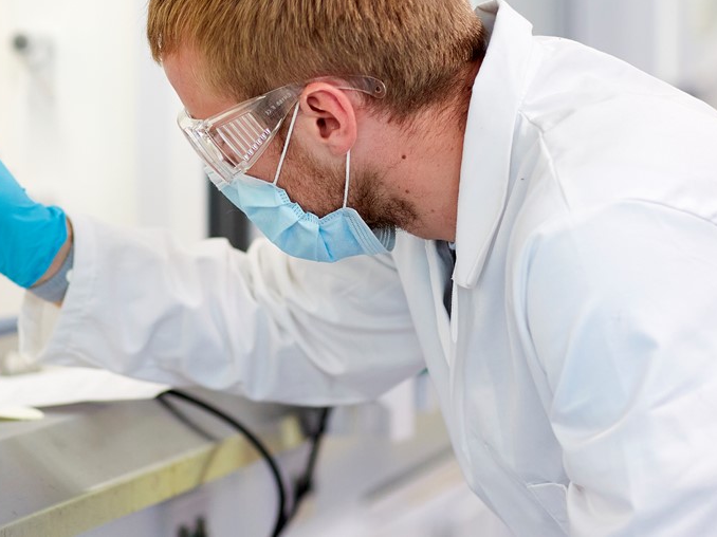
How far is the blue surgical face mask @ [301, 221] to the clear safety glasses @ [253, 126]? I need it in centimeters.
8 cm
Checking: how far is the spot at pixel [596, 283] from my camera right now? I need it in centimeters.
115 cm
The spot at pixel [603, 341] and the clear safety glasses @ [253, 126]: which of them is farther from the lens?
The clear safety glasses @ [253, 126]
